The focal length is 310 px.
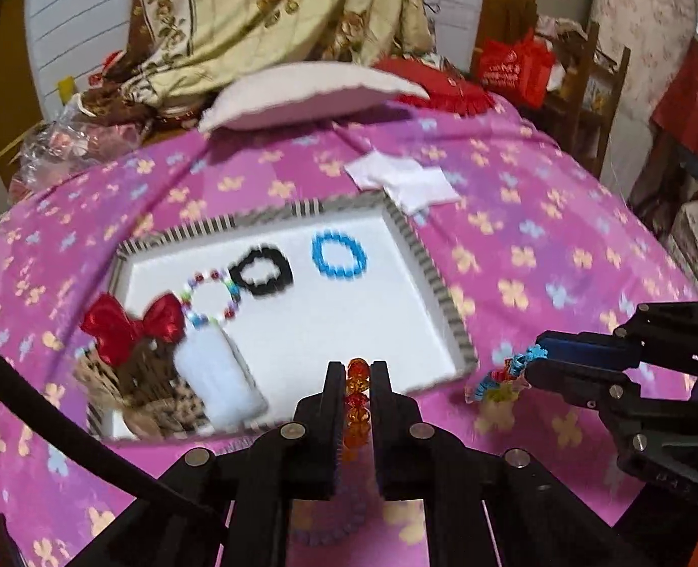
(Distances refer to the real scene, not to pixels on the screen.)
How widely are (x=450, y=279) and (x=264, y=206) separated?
0.830 feet

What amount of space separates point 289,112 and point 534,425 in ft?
1.829

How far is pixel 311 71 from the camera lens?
0.469 metres

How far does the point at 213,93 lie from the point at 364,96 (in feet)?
1.519

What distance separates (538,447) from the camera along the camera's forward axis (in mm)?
207

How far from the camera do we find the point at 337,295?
302 millimetres

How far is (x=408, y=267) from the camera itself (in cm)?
32.5

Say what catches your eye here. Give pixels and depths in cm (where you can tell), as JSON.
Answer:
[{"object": "pink flowered bedspread", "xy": [560, 255], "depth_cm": 36.1}, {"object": "brown leopard scrunchie", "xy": [152, 397]}, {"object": "pillow", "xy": [308, 94], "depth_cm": 44.0}, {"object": "striped tray", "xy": [447, 304], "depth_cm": 26.4}, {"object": "white fluffy band", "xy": [220, 381]}, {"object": "red bow", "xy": [129, 323], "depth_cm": 23.5}]

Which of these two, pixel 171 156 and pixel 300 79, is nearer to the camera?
pixel 300 79

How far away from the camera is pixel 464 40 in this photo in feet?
3.242

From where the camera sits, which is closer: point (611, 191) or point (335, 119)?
point (335, 119)

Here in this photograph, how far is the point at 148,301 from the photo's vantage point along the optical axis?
28.7 centimetres

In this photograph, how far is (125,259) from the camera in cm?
30.1

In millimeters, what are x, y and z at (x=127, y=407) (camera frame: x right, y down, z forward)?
(-172, 93, 180)

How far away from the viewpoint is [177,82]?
1.913ft

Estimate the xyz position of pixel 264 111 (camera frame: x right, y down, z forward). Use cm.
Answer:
(-13.8, -27.8, 43.5)

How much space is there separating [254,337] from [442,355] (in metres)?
0.171

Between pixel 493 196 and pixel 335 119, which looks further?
pixel 335 119
